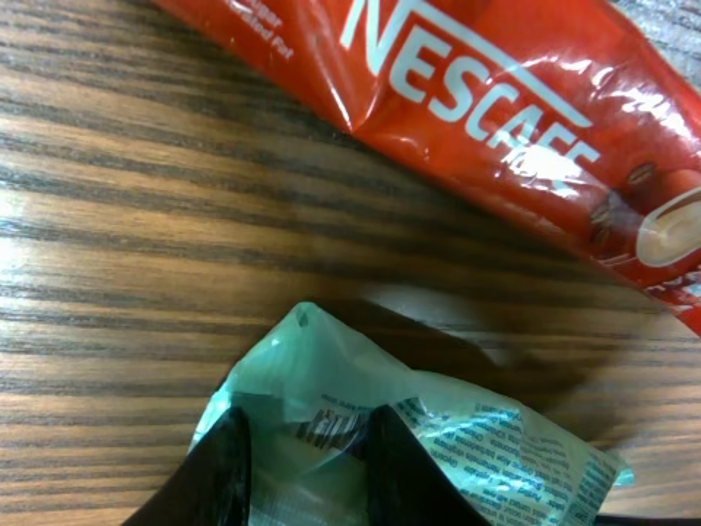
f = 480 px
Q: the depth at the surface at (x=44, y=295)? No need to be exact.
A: 3 in
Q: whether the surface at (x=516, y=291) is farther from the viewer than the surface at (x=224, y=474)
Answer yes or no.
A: Yes
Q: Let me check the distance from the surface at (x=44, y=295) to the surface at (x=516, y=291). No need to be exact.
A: 3 in
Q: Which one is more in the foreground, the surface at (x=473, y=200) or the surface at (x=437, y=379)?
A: The surface at (x=473, y=200)
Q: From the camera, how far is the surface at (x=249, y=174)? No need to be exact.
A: 3 in
